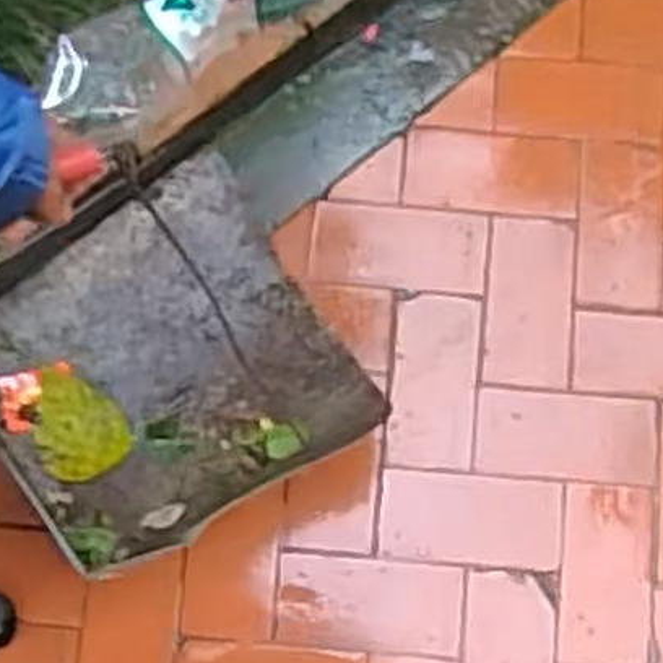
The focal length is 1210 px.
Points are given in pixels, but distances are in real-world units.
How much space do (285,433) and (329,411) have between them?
47 mm

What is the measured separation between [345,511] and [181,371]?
0.220 m

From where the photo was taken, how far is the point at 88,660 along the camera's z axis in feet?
3.883

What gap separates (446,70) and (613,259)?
27.5 cm

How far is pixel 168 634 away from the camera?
46.95 inches

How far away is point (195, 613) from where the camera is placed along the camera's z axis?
119.8 centimetres

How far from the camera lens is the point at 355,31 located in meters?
1.348

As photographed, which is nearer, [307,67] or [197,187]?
[197,187]

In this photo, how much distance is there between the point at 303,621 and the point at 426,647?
12.6 cm

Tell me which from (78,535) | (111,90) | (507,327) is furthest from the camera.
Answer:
(507,327)

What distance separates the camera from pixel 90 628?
1194 millimetres

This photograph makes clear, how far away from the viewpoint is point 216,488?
3.724ft

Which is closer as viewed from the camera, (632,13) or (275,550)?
(275,550)

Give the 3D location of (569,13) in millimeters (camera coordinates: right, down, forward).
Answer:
(263, -349, 1363)

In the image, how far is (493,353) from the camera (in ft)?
4.160

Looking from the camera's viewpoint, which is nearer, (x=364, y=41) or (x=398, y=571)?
(x=398, y=571)

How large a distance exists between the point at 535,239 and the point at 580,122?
142mm

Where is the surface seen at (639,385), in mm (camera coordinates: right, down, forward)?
(321, 57, 1254)

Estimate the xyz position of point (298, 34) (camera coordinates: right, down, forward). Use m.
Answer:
(-0.035, -0.309, 1.295)

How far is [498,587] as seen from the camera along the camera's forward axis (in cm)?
119.2

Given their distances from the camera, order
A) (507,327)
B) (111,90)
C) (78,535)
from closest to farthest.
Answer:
(111,90), (78,535), (507,327)

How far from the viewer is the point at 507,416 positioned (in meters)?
1.243

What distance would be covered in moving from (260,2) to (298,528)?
2.317ft
